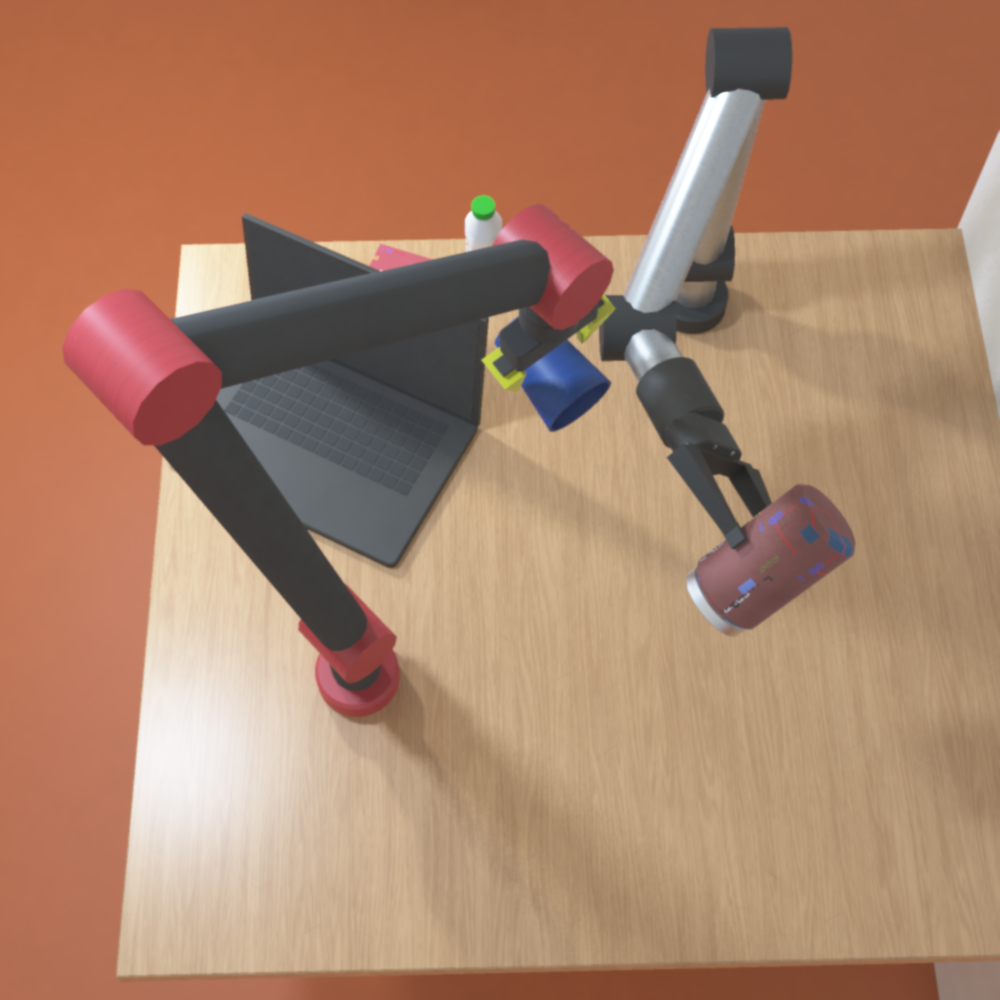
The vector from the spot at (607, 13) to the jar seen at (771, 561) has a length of 201 cm.
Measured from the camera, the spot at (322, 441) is 189 cm away.
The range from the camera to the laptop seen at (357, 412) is 191 cm.
